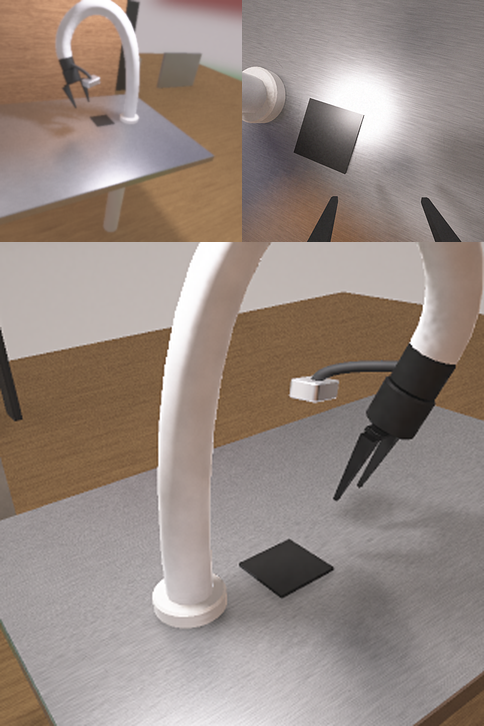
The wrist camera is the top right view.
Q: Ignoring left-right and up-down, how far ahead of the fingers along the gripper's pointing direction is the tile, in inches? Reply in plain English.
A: Approx. 4.1 in.
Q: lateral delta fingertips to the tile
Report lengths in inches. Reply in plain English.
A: Just about 2.6 in left.
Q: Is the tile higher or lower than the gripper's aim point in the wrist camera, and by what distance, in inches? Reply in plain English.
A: Jog 0.1 in up.
